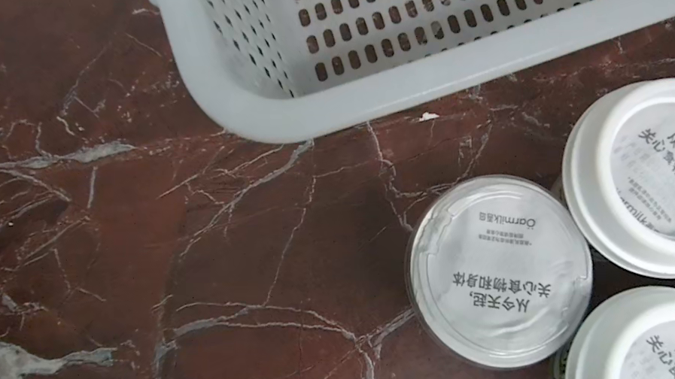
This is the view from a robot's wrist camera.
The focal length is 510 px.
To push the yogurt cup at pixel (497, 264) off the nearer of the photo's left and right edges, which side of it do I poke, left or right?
left
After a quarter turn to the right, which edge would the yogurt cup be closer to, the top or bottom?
bottom
